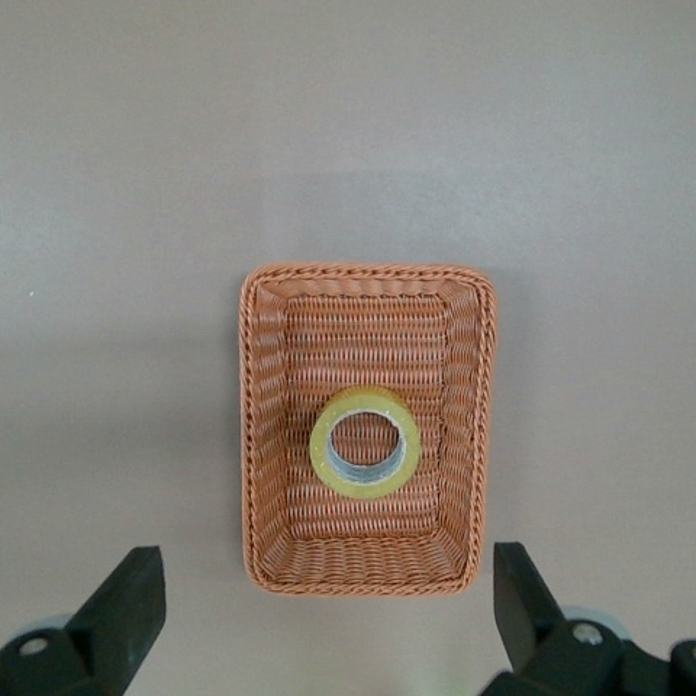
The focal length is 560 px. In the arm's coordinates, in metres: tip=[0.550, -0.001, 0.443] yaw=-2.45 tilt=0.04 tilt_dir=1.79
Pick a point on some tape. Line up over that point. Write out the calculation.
Tape: pixel (351, 479)
Where the gripper would land: (358, 344)
Gap right in the picture ≈ -0.008 m
Gap up in the picture ≈ -0.135 m
Picture right, in the arm's axes = (cos(yaw), sin(yaw)) = (cos(-2.45), sin(-2.45)) = (-0.770, -0.638)
Picture up, in the arm's axes = (-sin(yaw), cos(yaw)) = (0.638, -0.770)
Move = gap right × picture right + gap up × picture up = -0.008 × (-0.770, -0.638) + (-0.135) × (0.638, -0.770) = (-0.080, 0.109) m
New position = tip + move = (0.550, -0.001) + (-0.080, 0.109) = (0.470, 0.108) m
Distance to move = √((-0.080)² + 0.109²) = 0.135 m
Lined up before the move (within 0.02 m)? 0.135 ≥ 0.02, so no
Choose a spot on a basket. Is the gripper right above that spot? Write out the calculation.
Basket: pixel (325, 326)
Where the gripper would land: (358, 344)
Gap right in the picture ≈ -0.035 m
Gap up in the picture ≈ 0.019 m
Picture right, in the arm's axes = (cos(yaw), sin(yaw)) = (cos(-2.45), sin(-2.45)) = (-0.770, -0.638)
Picture up, in the arm's axes = (-sin(yaw), cos(yaw)) = (0.638, -0.770)
Move = gap right × picture right + gap up × picture up = -0.035 × (-0.770, -0.638) + 0.019 × (0.638, -0.770) = (0.039, 0.008) m
New position = tip + move = (0.550, -0.001) + (0.039, 0.008) = (0.589, 0.007) m
Distance to move = √(0.039² + 0.008²) = 0.040 m
Lined up (within 0.02 m)? 0.040 ≥ 0.02, so no
